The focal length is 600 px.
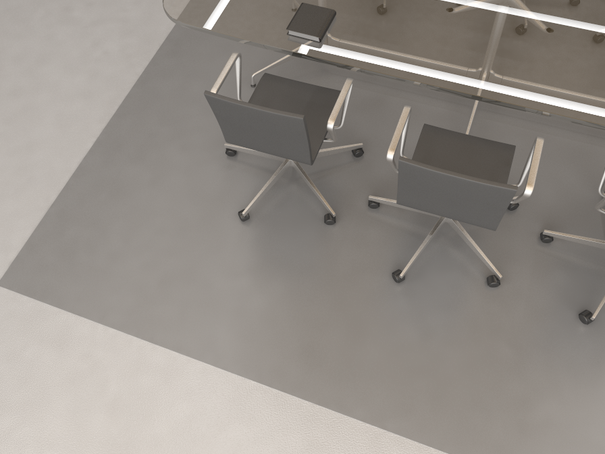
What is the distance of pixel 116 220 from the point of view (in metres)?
3.03

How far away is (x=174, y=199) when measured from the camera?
3071 millimetres

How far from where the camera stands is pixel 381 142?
3.17 metres

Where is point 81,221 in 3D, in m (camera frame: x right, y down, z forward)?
(-1.12, -0.03, 3.04)

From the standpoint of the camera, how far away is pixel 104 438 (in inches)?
98.8

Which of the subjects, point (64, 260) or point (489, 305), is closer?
point (489, 305)

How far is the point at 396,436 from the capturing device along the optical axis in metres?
2.44

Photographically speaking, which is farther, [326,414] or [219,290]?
[219,290]

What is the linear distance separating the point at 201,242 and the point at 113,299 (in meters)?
0.48

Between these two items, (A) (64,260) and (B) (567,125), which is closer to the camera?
(A) (64,260)

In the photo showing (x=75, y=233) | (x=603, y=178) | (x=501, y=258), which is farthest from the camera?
(x=75, y=233)

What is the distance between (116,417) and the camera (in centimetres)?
255

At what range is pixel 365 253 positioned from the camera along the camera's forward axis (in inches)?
112

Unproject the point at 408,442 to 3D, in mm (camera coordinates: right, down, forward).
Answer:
(428, 867, 2423)

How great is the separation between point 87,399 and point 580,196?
8.13 feet

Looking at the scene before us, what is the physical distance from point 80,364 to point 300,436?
40.4 inches

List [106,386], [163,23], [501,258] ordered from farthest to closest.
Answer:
1. [163,23]
2. [501,258]
3. [106,386]

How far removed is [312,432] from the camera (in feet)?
8.10

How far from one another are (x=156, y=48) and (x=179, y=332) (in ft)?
6.03

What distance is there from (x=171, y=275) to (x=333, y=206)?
33.7 inches

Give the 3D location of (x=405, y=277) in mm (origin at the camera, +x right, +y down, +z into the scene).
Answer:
(477, 233, 2776)

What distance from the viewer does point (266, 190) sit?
297 cm

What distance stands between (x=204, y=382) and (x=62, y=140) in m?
1.63
